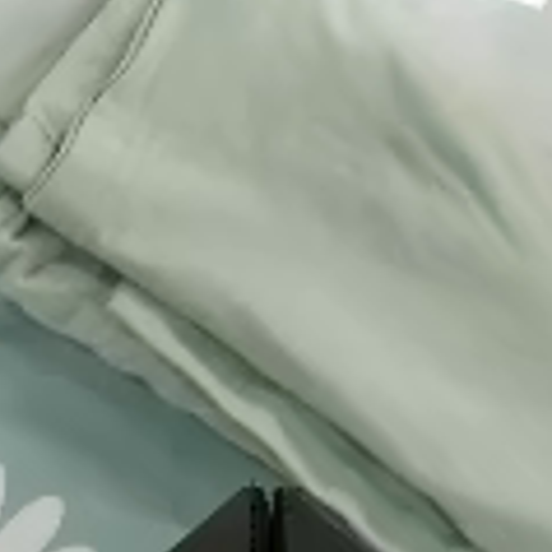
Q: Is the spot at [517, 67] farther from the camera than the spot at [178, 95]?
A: yes
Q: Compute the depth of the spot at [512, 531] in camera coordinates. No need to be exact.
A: 45 cm
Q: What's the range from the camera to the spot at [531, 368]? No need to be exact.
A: 47 cm
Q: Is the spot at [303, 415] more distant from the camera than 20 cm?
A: yes
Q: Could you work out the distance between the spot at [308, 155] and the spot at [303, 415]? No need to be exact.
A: 10 cm
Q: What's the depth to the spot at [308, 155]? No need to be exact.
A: 44 cm
